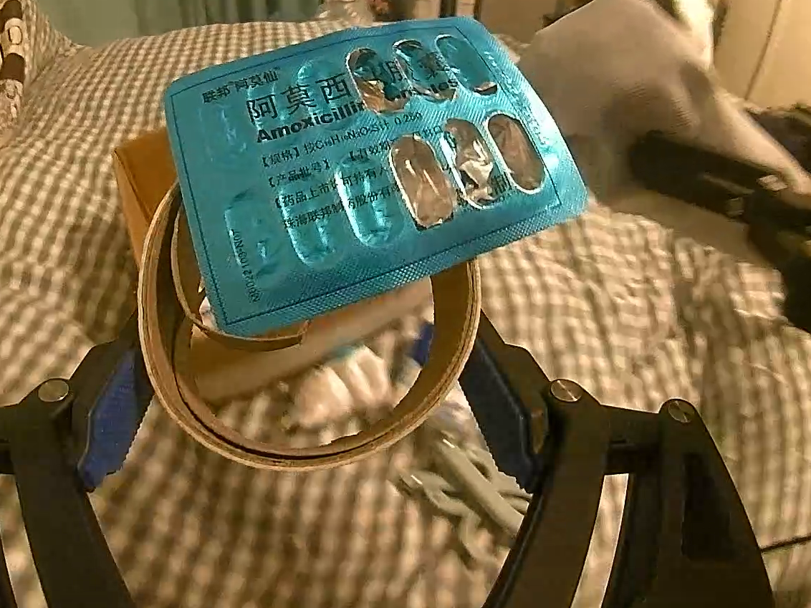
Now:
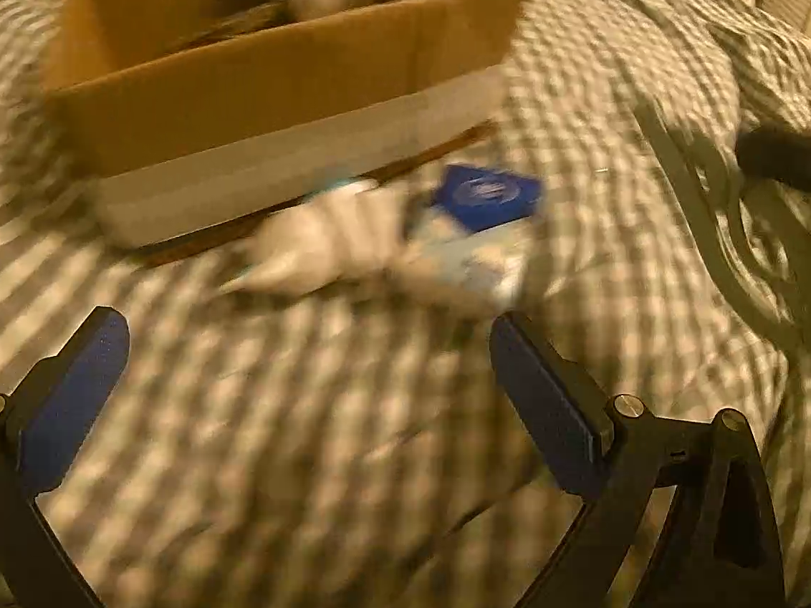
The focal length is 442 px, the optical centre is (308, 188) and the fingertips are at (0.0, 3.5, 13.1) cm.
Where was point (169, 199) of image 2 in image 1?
[230, 368]
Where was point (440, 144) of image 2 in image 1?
[420, 302]
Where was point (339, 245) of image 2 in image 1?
[353, 392]
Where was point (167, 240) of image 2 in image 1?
[230, 393]
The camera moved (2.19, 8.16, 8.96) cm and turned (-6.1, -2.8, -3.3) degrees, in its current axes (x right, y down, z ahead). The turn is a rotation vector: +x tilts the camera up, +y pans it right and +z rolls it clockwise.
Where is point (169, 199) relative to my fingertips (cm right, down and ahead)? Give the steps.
In image 1: (230, 368)
Lens distortion: too large to triangulate
Estimated depth ≈ 17.7 cm
Right of the camera ≈ -5.8 cm
Down from the camera ≈ 0.5 cm
Offset = (right, down, depth) − fingertips = (-5.8, 0.5, 17.7) − (0.0, 3.5, 13.1) = (-5.8, -3.0, 4.6) cm
If I closed now, would that point be between the fingertips? no
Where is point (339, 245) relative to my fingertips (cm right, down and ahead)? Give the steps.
In image 1: (353, 392)
Lens distortion: too large to triangulate
Estimated depth ≈ 18.1 cm
Right of the camera = (x − centre x) × depth / focal length = (339 − 308) × 18.1 / 442 = 1.3 cm
Down from the camera = (y − centre y) × depth / focal length = (245 − 188) × 18.1 / 442 = 2.3 cm
Offset = (right, down, depth) − fingertips = (1.3, 2.3, 18.1) − (0.0, 3.5, 13.1) = (1.3, -1.2, 5.0) cm
If I closed now, would that point be between the fingertips? no
